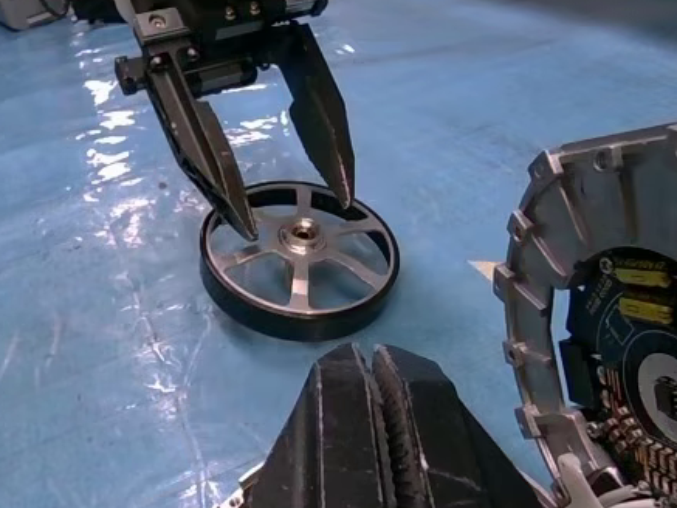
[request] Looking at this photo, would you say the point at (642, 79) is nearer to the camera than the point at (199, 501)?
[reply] No
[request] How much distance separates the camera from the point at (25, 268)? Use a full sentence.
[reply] The point at (25, 268) is at a depth of 322 mm.
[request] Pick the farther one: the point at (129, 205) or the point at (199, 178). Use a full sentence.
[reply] For the point at (129, 205) versus the point at (199, 178), the deeper object is the point at (129, 205).
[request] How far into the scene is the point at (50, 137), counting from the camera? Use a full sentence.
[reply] The point at (50, 137) sits 470 mm from the camera.
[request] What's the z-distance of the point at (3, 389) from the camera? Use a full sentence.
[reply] The point at (3, 389) has a depth from the camera of 245 mm.
